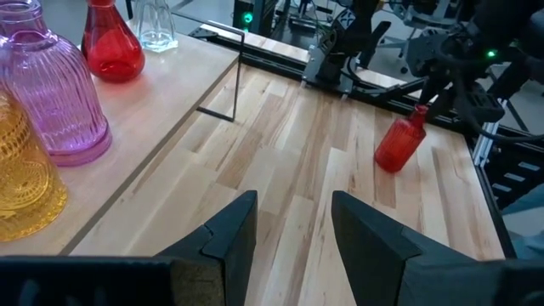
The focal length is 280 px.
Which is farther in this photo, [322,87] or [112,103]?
[322,87]

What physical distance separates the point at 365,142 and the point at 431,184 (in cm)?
15.1

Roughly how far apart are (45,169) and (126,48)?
0.195 meters

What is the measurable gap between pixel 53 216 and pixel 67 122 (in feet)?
0.248

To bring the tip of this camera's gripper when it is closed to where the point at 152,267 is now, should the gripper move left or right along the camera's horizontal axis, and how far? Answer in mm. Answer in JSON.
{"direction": "left", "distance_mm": 25}

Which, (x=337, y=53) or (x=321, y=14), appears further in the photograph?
(x=321, y=14)

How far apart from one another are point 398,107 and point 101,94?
62.8cm

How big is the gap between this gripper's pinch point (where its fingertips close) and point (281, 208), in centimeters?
33.2

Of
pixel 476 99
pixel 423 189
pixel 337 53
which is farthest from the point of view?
pixel 337 53

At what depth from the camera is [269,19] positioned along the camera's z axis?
225.7cm

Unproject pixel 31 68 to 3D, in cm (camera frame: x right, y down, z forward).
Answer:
(-17.1, -6.1, 19.2)

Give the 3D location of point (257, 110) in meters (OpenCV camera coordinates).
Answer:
(-0.035, -0.095, 0.591)

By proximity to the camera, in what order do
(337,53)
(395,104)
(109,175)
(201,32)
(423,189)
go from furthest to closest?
1. (201,32)
2. (395,104)
3. (337,53)
4. (423,189)
5. (109,175)

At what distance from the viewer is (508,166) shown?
690 millimetres

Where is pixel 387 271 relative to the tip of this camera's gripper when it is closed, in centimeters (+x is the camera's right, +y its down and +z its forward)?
(1.8, 0.9, -4.3)

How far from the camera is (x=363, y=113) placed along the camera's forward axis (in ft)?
2.168

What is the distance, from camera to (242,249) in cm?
7.4

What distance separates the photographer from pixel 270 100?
628 mm

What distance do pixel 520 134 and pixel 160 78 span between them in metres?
0.835

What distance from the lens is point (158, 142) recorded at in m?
0.291

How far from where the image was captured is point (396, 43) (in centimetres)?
301.6

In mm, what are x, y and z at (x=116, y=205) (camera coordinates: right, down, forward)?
(-222, 71, 387)

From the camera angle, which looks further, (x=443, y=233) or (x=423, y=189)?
(x=423, y=189)

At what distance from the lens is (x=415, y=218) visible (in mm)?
471

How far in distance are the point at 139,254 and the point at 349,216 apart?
0.343 metres

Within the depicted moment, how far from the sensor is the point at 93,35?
309mm

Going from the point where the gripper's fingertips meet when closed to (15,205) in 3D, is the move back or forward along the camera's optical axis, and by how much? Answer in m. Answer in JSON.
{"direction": "forward", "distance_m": 0.070}
